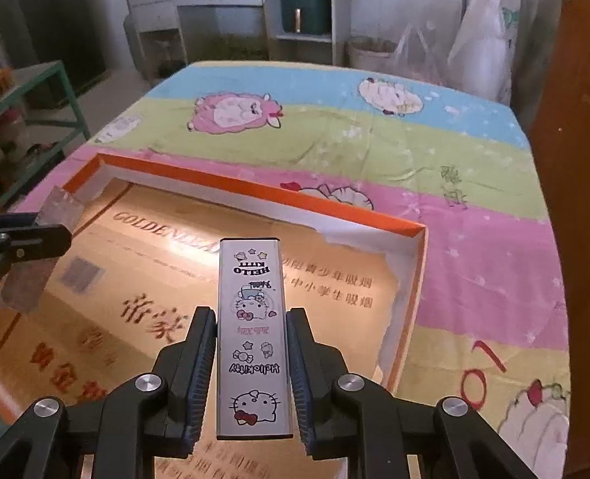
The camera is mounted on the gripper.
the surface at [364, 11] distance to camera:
60 inches
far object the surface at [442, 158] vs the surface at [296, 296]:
the surface at [442, 158]
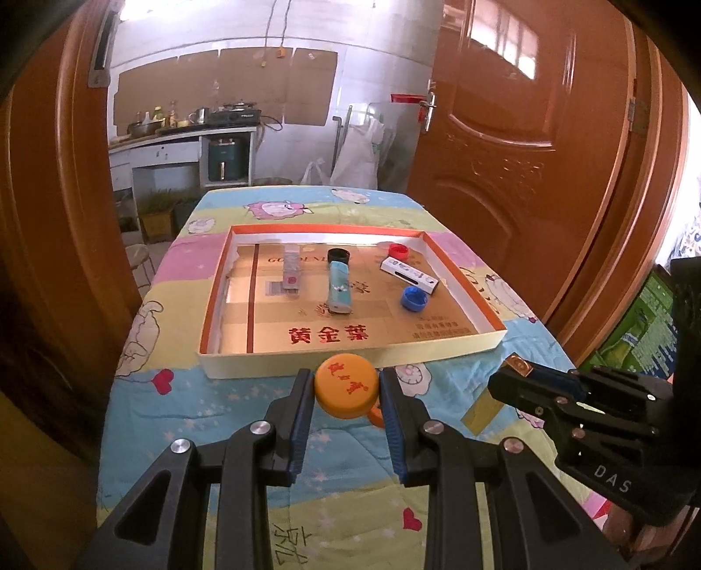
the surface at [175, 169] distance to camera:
57 inches
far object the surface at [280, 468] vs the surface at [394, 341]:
the surface at [394, 341]
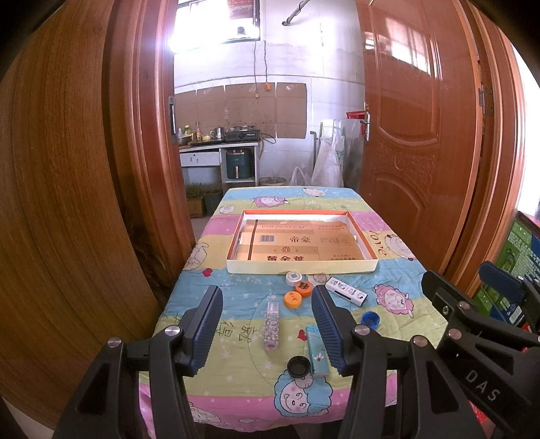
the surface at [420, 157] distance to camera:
25 inches
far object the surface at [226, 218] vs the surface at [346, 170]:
the surface at [346, 170]
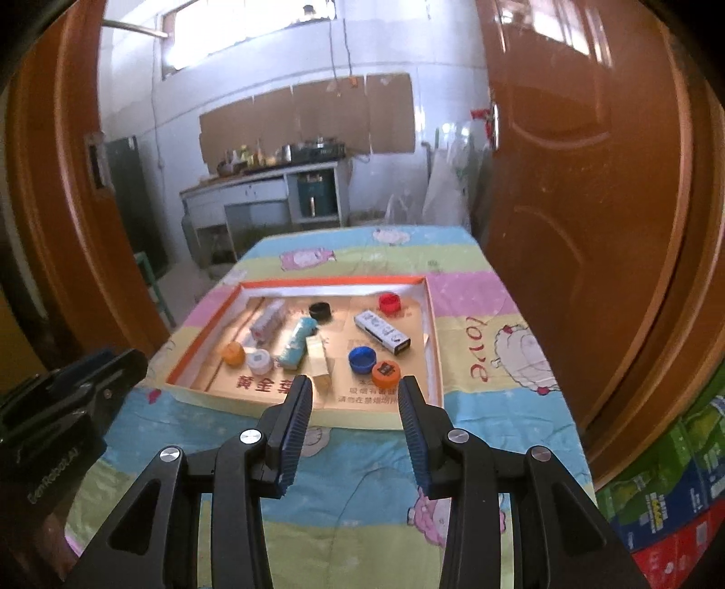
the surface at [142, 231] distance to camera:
81 inches
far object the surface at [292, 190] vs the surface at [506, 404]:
the surface at [292, 190]
